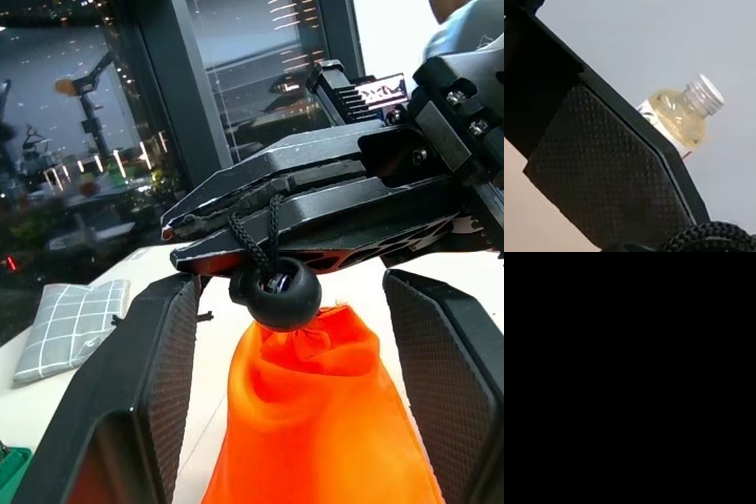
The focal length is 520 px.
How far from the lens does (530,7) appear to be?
141 millimetres

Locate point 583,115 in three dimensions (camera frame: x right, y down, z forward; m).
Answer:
(-0.011, -0.002, 0.123)

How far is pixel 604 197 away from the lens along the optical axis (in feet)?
0.39

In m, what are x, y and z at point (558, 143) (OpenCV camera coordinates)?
(-0.017, 0.004, 0.127)

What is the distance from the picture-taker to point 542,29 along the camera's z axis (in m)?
0.13

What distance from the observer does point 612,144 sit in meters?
0.12

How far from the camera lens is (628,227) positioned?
0.372 feet

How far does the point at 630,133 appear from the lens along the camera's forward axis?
4.49 inches

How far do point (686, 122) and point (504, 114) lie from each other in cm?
39.2

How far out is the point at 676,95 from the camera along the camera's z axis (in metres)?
0.54

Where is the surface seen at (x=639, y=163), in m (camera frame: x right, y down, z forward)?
(0.002, 0.008, 0.112)

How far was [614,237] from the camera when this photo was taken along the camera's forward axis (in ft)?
0.38

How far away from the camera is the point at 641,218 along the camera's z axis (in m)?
0.11
